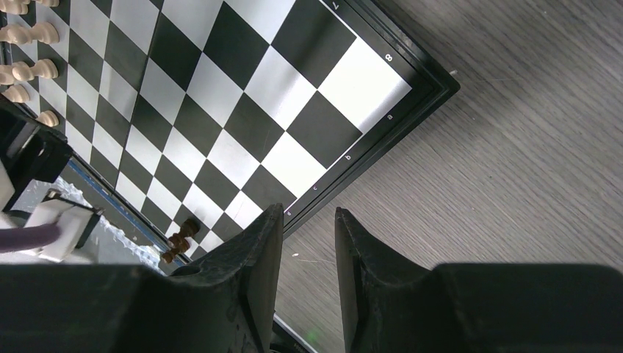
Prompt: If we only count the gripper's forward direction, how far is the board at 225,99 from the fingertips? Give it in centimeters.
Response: 8.8 cm

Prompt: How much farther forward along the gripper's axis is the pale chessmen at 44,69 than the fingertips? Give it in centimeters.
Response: 15.9 cm

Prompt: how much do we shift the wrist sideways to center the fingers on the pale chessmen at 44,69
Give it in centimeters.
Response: 22.7 cm left

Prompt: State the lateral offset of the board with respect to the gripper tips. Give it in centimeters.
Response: 5.4 cm left

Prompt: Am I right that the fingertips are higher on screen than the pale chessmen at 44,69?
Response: no

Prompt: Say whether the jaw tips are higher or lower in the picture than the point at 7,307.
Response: higher

